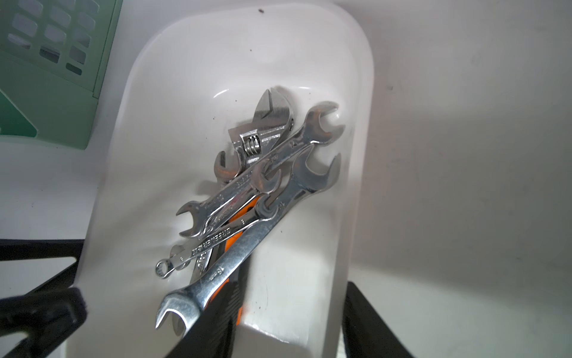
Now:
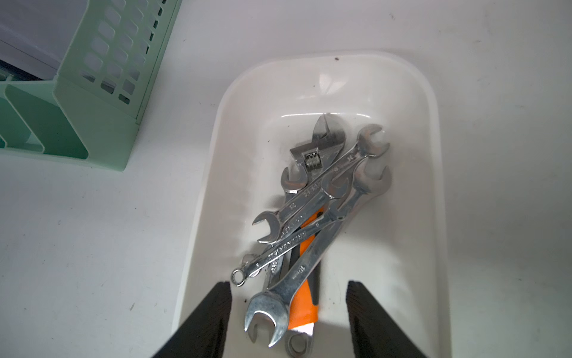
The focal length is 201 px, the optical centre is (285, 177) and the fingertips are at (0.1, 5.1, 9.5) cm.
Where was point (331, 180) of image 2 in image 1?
[263, 171]
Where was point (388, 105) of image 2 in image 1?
[340, 78]
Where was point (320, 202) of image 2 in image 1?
[251, 195]
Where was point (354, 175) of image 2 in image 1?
[293, 166]
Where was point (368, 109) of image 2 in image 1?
[321, 81]
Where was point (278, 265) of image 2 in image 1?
[205, 260]
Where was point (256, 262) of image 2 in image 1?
[180, 256]
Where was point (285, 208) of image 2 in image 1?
[213, 200]
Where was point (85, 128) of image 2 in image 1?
[28, 103]
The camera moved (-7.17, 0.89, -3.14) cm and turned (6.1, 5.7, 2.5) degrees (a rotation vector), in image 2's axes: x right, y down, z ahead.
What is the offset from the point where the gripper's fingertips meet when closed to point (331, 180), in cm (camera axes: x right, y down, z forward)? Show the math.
Match in image 1: (263, 171)
Lens distortion: small
Without the rotation = (263, 171) rotated by (-6.1, -5.7, -2.5) degrees = (243, 194)
Shift in x = 243 - 331 = -88 px
Pixels from centre = 243 - 285 = -42 px
Depth = (focal length · move right - pixels from centre · move ahead) / shift = (201 · (-7.17) - (-42) · (-3.14)) / (-88) = (-1441.17 - 131.88) / (-88) = -1573.05 / (-88) = 17.9 cm
Right of the camera = (x - centre x) · depth / focal length = (331 - 285) · 17.9 / 201 = 4.1 cm
Down from the camera = (y - centre y) · depth / focal length = (180 - 177) · 17.9 / 201 = 0.3 cm
From the fingertips = (right, down, depth) - fingertips = (4.1, 0.3, 17.9) - (0.1, 5.1, 9.5) = (4.0, -4.8, 8.4) cm
If I closed now, would that point be between the fingertips? no
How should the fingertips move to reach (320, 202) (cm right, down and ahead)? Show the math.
Match in image 1: (251, 195)
Lens distortion: small
Without the rotation = (251, 195) rotated by (-6.1, -5.7, -2.5) degrees = (231, 220)
Shift in x = 231 - 320 = -89 px
Pixels from centre = 231 - 285 = -54 px
Depth = (focal length · move right - pixels from centre · move ahead) / shift = (201 · (-7.17) - (-54) · (-3.14)) / (-89) = (-1441.17 - 169.56) / (-89) = -1610.73 / (-89) = 18.1 cm
Right of the camera ≈ 3.1 cm
Down from the camera ≈ 2.1 cm
From the fingertips = (right, down, depth) - fingertips = (3.1, 2.1, 18.1) - (0.1, 5.1, 9.5) = (3.0, -3.0, 8.6) cm
If I closed now, would that point be between the fingertips? no
